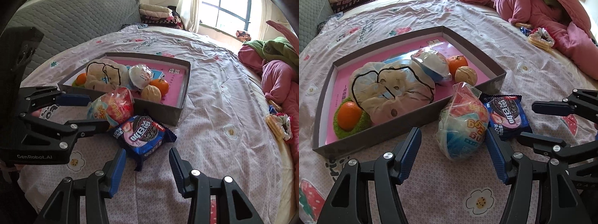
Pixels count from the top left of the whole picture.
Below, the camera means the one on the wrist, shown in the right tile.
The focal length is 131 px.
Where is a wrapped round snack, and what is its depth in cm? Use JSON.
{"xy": [431, 62], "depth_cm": 16.5}
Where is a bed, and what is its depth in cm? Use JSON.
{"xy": [435, 14], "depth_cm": 47.0}
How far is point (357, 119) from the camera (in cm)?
12.8
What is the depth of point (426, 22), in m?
0.407
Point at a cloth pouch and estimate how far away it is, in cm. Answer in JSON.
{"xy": [393, 86], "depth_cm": 15.5}
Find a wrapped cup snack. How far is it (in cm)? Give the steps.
Location: (465, 122)
Endpoints: (439, 115), (486, 129)
Apparent size = √((486 - 439)² + (129 - 115)²) = 49 px
Real size ≈ 4.5 cm
Depth = focal length × real size / apparent size = 131 × 4.5 / 49 = 12.0 cm
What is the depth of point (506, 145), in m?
0.088
